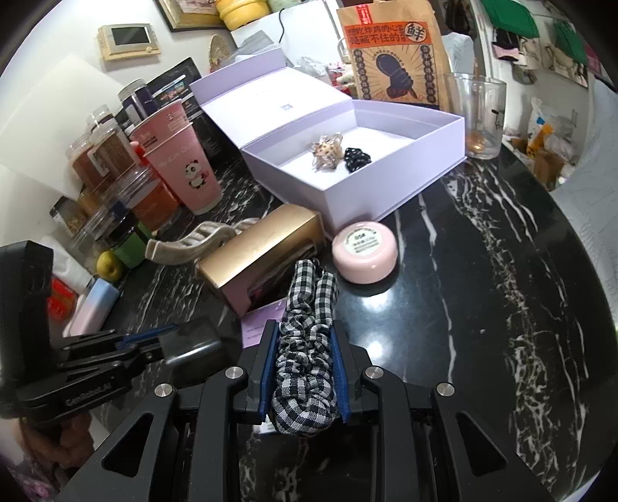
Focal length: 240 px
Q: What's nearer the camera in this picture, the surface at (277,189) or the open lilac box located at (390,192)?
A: The open lilac box located at (390,192).
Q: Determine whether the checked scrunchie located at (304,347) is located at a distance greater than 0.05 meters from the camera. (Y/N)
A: Y.
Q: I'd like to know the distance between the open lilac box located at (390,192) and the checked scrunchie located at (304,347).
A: About 0.163 meters.
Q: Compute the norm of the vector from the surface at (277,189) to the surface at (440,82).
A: About 0.294 meters.
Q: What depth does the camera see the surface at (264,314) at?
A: About 0.167 meters.
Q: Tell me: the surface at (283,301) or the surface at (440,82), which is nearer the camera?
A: The surface at (283,301).
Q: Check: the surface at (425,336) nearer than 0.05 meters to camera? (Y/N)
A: N.
